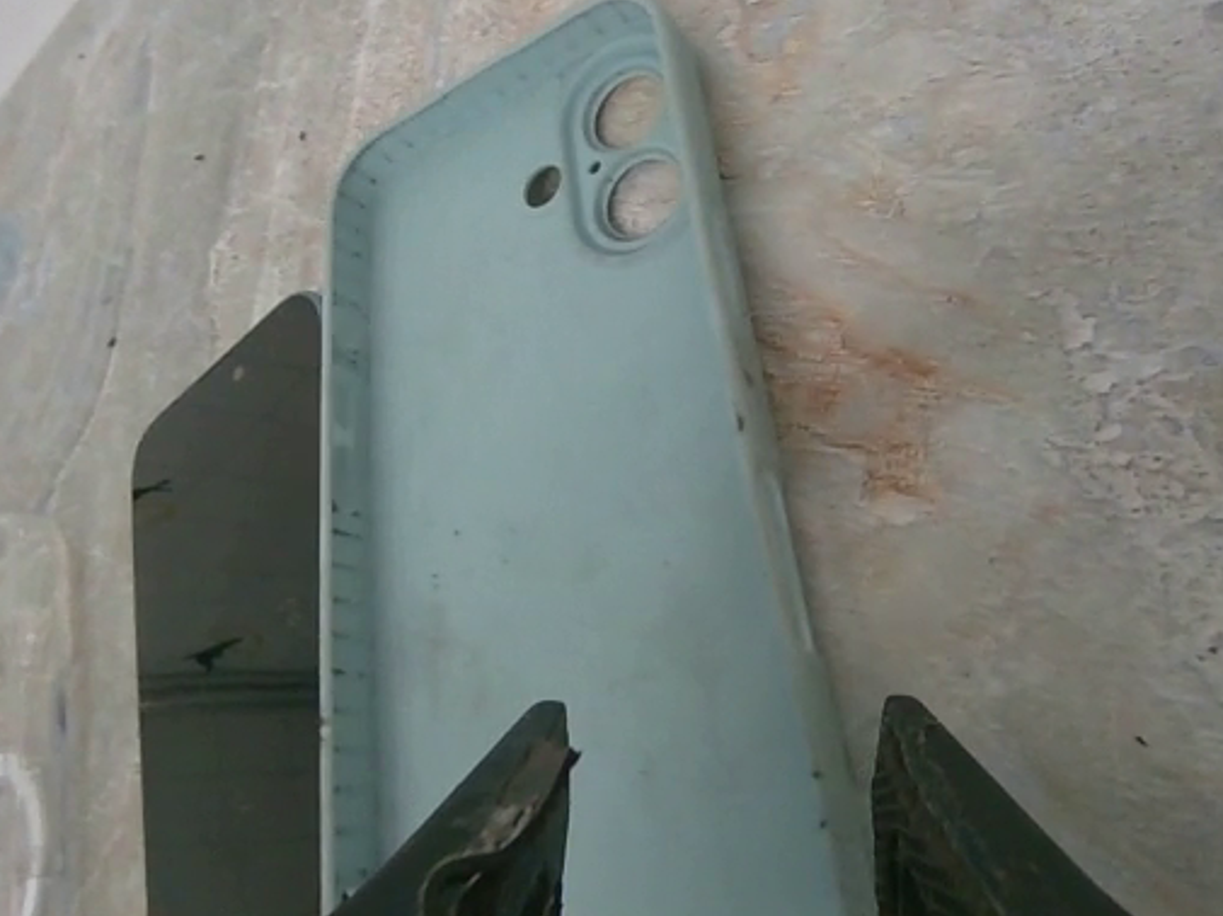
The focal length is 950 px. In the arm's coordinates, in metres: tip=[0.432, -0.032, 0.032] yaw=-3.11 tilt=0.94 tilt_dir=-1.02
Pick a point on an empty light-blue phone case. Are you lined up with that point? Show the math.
Empty light-blue phone case: pixel (563, 527)
Spot straight below the gripper: (827, 746)
Error right in the image ≈ -0.044 m
Error up in the image ≈ 0.031 m
Image right, in the arm's axes = (cos(yaw), sin(yaw)) = (cos(-3.11), sin(-3.11)) = (-1.000, -0.032)
Image up, in the arm's axes = (-sin(yaw), cos(yaw)) = (0.032, -1.000)
Move = error right × image right + error up × image up = -0.044 × (-1.000, -0.032) + 0.031 × (0.032, -1.000) = (0.045, -0.030) m
Target = tip + move = (0.432, -0.032) + (0.045, -0.030) = (0.477, -0.062) m
Distance to move = √(0.045² + (-0.030)²) = 0.054 m
Lined up (within 0.02 m)? 0.054 ≥ 0.02, so no
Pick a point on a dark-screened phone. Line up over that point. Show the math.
Dark-screened phone: pixel (226, 643)
Spot straight below the gripper: (827, 746)
Error right in the image ≈ -0.119 m
Error up in the image ≈ 0.016 m
Image right, in the arm's axes = (cos(yaw), sin(yaw)) = (cos(-3.11), sin(-3.11)) = (-1.000, -0.032)
Image up, in the arm's axes = (-sin(yaw), cos(yaw)) = (0.032, -1.000)
Move = error right × image right + error up × image up = -0.119 × (-1.000, -0.032) + 0.016 × (0.032, -1.000) = (0.120, -0.012) m
Target = tip + move = (0.432, -0.032) + (0.120, -0.012) = (0.552, -0.044) m
Distance to move = √(0.120² + (-0.012)²) = 0.121 m
Lined up before the move (within 0.02 m)? 0.121 ≥ 0.02, so no
